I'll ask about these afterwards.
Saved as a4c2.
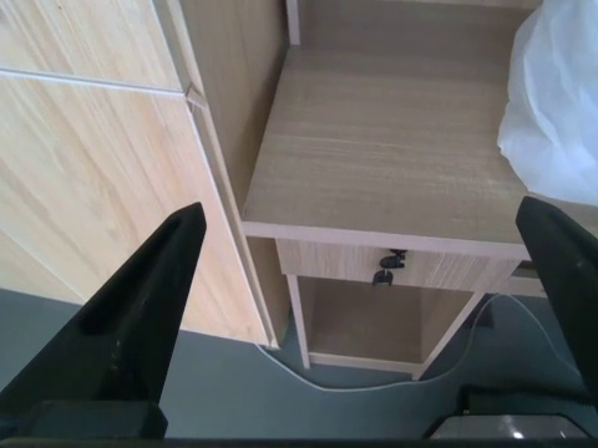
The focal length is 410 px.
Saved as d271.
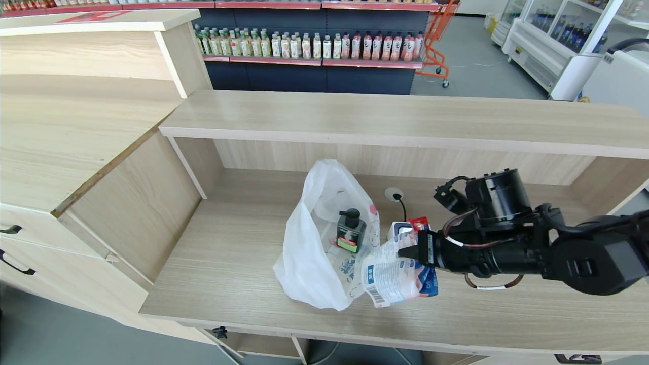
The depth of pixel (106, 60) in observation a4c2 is 0.36 meters.
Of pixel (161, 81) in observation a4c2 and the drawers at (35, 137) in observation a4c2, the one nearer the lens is pixel (161, 81) in observation a4c2.
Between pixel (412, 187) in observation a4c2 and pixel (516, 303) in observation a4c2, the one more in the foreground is pixel (412, 187) in observation a4c2.
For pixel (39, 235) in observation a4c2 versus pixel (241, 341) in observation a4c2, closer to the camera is pixel (39, 235) in observation a4c2.
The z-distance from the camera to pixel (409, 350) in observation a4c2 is 0.89 meters.
